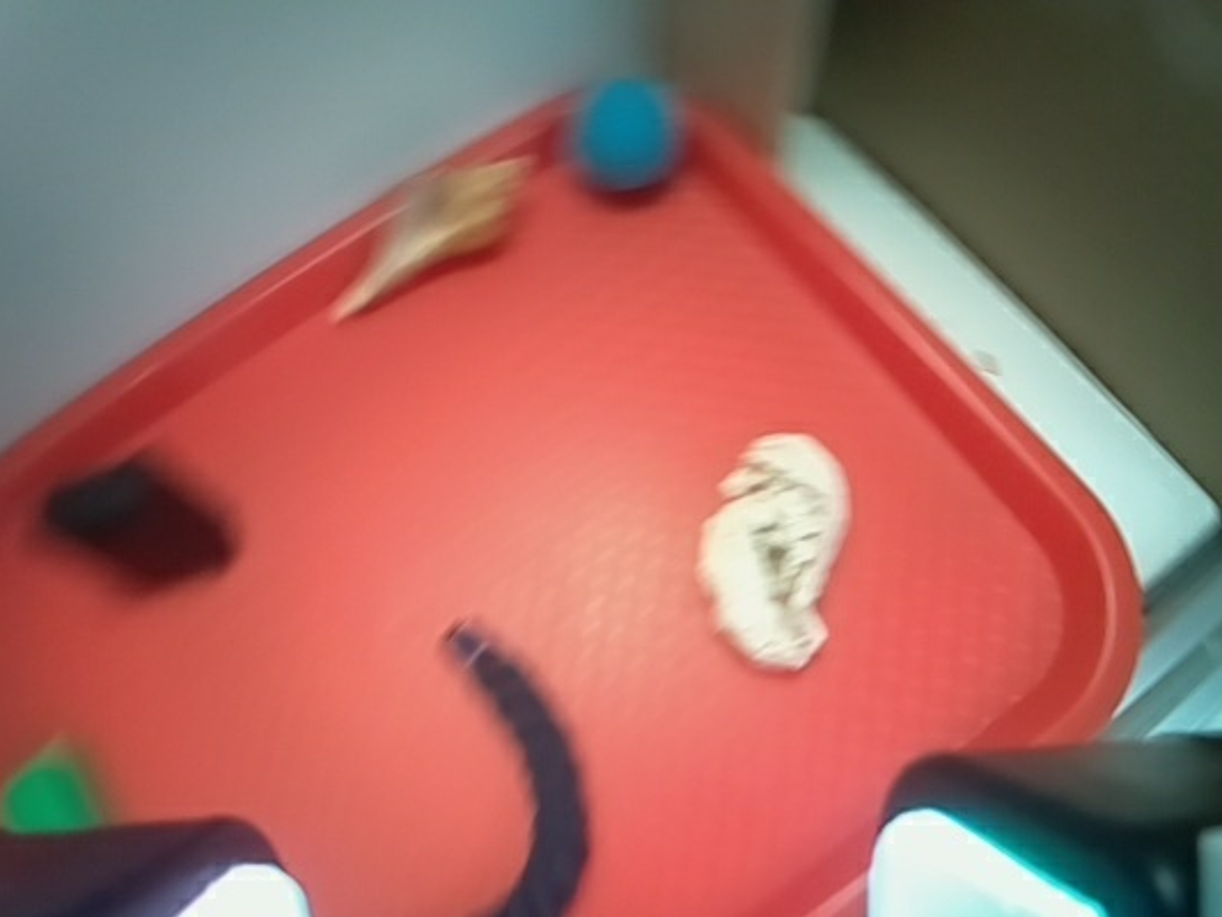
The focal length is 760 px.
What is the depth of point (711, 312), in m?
0.276
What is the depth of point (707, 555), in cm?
24.4
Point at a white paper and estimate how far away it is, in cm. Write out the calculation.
Position in the image: (776, 551)
Endpoints: (749, 660), (793, 433)
Size in the image = √((793 - 749)² + (660 - 433)²) = 231 px
Physical size ≈ 7.8 cm
Depth = focal length × physical size / size in the image = 760 × 7.8 / 231 = 25.7 cm
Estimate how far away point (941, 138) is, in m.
0.266
